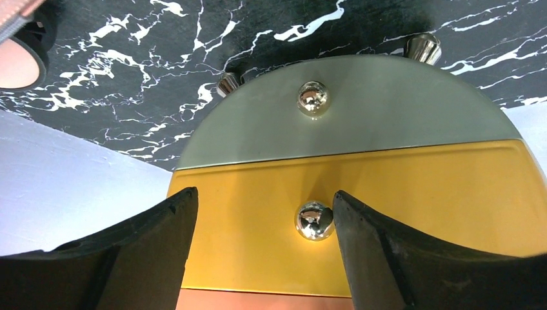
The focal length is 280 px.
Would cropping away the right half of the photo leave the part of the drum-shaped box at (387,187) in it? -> No
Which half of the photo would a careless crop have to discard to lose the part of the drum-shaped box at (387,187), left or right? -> Right
